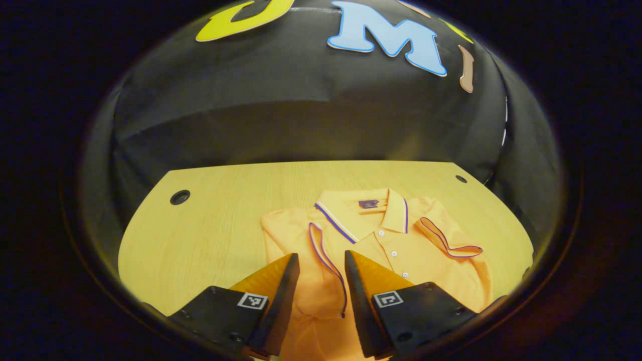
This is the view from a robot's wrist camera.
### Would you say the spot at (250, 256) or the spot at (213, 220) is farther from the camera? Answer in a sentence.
I'd go with the spot at (213, 220).

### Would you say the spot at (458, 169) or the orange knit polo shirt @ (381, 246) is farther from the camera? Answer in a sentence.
I'd go with the spot at (458, 169).

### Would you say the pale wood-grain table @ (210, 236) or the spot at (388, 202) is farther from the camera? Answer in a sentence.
I'd go with the spot at (388, 202).

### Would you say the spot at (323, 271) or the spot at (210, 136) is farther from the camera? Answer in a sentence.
I'd go with the spot at (210, 136).

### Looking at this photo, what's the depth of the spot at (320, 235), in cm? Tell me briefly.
Maybe 20.9 cm.

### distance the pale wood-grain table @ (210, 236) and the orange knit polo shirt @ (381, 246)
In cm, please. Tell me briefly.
Close to 25.1 cm.

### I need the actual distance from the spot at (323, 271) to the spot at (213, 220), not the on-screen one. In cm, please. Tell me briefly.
Around 19.4 cm, point to point.

